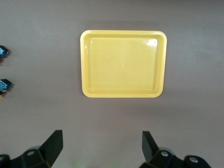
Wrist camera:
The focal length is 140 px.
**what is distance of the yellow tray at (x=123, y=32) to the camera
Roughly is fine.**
51 cm

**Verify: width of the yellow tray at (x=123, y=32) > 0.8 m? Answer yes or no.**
No

